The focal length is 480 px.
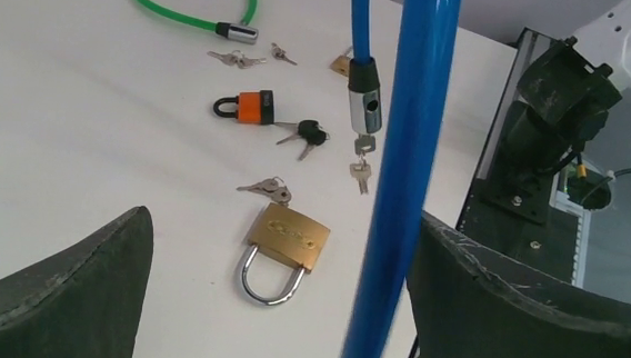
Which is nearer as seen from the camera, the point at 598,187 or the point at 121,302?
the point at 121,302

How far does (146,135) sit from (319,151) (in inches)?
7.87

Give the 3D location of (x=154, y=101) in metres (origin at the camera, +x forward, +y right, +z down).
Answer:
(0.565, -0.196, -0.094)

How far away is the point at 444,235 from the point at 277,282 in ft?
1.138

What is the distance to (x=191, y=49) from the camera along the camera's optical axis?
640mm

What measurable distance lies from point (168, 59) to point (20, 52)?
7.38 inches

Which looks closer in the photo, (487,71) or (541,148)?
(541,148)

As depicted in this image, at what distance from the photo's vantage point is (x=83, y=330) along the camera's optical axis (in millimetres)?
93

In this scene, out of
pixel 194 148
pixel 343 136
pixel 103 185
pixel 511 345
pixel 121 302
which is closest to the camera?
pixel 511 345

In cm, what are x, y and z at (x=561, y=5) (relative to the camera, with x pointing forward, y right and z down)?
(76.1, 38.4, -27.3)

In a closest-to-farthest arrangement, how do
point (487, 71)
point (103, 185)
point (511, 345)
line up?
point (511, 345)
point (103, 185)
point (487, 71)

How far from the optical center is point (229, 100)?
0.577 m

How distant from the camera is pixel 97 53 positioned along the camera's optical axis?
0.602 meters

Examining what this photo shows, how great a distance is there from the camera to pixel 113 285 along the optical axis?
0.110m

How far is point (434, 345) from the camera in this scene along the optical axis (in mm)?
119

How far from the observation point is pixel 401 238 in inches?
4.13

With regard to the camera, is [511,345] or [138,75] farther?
[138,75]

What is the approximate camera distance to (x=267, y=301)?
0.428 meters

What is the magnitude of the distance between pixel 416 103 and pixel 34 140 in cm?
52.0

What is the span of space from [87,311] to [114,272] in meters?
0.017

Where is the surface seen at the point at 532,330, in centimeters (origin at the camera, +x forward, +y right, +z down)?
(7.4, 3.2, 2.2)

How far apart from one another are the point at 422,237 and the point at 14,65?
0.618m

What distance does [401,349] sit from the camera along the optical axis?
1.409 feet
